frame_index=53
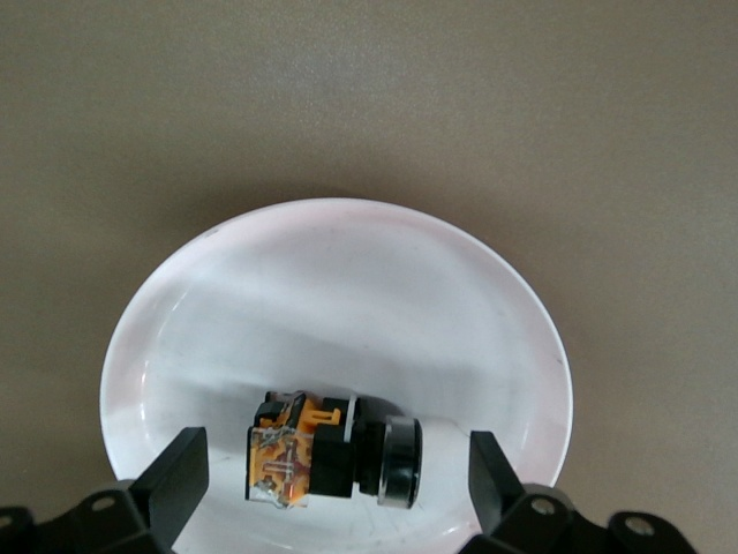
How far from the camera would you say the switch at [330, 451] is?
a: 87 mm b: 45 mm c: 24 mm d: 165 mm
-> d
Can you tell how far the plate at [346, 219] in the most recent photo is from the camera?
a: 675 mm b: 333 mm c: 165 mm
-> c
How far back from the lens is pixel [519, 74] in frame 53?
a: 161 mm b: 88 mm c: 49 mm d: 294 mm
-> a
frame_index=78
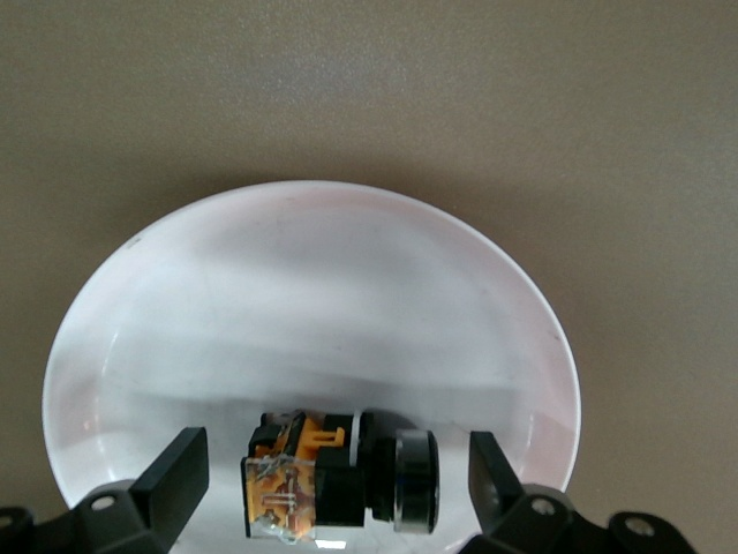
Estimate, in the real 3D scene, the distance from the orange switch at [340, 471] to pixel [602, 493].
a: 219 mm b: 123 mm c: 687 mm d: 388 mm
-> b
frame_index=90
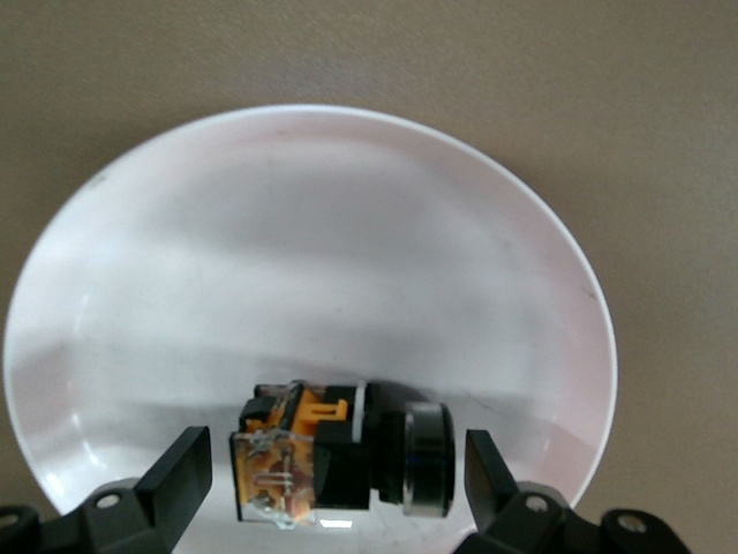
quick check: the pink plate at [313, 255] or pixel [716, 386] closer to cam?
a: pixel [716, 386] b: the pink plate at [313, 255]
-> b
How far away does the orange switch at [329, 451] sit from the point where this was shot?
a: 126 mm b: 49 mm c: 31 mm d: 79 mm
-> a
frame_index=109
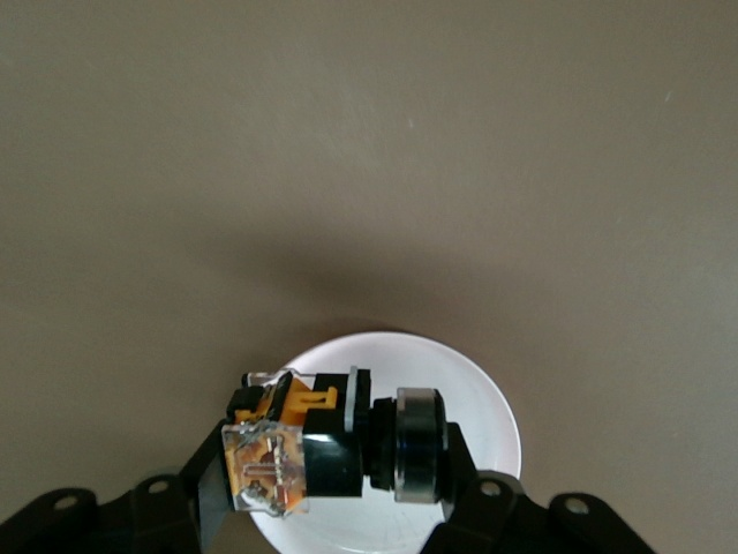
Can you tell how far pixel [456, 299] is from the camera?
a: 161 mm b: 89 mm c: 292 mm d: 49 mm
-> c
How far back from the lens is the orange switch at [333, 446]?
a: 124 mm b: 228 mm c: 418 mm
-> a
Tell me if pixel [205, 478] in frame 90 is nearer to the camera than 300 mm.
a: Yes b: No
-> a
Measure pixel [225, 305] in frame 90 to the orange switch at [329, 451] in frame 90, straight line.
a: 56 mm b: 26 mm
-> a
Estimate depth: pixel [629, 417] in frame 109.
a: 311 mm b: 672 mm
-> a
